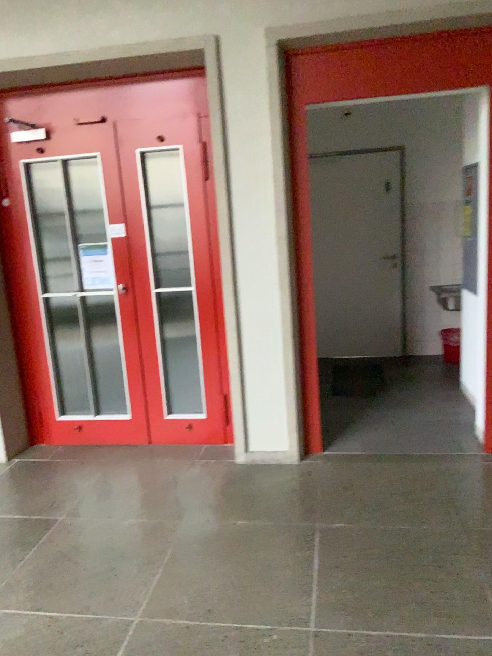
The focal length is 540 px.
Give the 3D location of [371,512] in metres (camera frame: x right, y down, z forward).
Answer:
(0.64, 0.96, 2.73)

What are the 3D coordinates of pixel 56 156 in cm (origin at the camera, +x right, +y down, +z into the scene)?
(-120, -105, 346)

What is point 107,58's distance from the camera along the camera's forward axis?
120 inches

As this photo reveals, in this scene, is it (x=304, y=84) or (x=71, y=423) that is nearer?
(x=304, y=84)

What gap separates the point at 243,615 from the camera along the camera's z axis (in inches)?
82.3

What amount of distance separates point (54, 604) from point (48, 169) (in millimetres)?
2521

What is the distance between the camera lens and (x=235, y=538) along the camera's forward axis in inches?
102

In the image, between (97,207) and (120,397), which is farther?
(120,397)

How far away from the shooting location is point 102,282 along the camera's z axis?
141 inches

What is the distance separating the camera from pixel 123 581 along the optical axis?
232 cm

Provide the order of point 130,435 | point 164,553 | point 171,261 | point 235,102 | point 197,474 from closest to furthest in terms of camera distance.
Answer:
point 164,553 → point 235,102 → point 197,474 → point 171,261 → point 130,435

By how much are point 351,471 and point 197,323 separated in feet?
4.27

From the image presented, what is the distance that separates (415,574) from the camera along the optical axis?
224 centimetres

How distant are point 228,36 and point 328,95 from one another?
63 centimetres

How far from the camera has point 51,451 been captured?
3771 millimetres

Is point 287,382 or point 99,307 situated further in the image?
point 99,307

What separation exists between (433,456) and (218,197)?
2.01m

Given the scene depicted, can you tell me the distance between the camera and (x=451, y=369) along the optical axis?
4758 mm

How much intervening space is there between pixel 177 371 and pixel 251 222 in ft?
3.93

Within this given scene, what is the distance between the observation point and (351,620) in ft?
6.61

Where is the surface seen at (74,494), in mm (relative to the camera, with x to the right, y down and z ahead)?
(-976, 995, 3113)

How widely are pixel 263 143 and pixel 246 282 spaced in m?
0.78

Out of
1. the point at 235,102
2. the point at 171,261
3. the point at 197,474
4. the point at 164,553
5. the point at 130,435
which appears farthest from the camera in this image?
the point at 130,435
